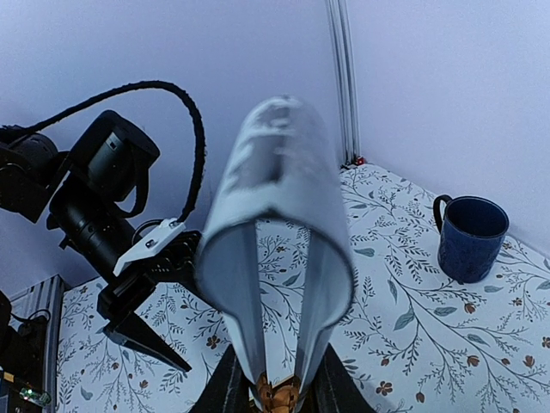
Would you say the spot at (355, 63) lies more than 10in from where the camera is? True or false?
true

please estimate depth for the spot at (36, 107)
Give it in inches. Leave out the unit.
13.9

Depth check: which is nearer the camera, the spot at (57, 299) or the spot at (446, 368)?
spot at (446, 368)

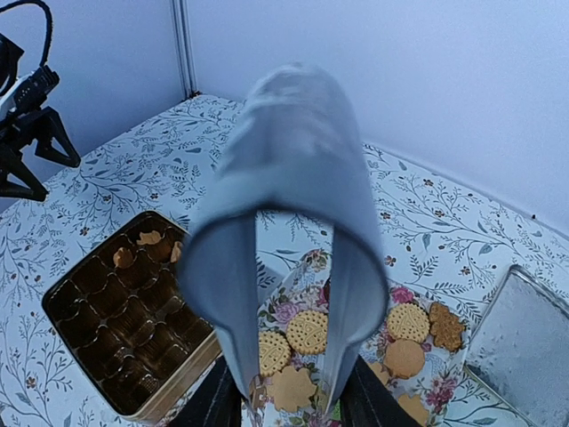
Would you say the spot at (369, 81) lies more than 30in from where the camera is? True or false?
false

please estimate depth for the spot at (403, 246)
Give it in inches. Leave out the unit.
14.8

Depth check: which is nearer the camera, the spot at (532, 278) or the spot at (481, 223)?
spot at (532, 278)

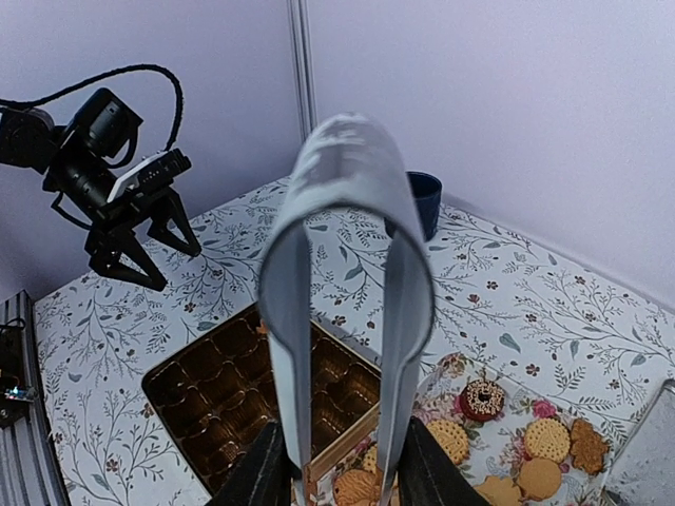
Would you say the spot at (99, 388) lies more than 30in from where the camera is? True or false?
false

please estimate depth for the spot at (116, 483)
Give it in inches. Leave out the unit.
10.2

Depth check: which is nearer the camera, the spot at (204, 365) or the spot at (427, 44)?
spot at (204, 365)

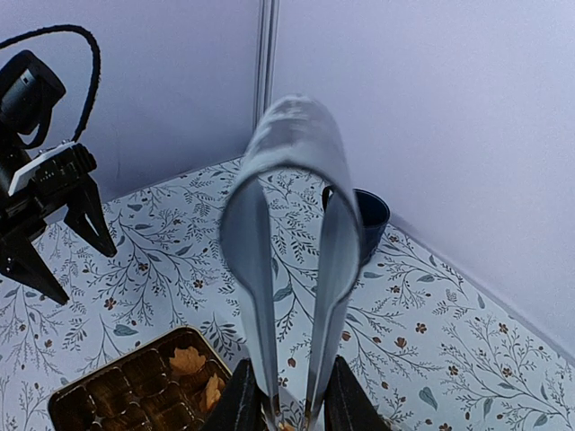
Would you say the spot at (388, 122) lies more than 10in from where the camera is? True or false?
true

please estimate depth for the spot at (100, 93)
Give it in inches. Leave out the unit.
17.9

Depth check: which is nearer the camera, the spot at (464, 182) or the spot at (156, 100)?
spot at (464, 182)

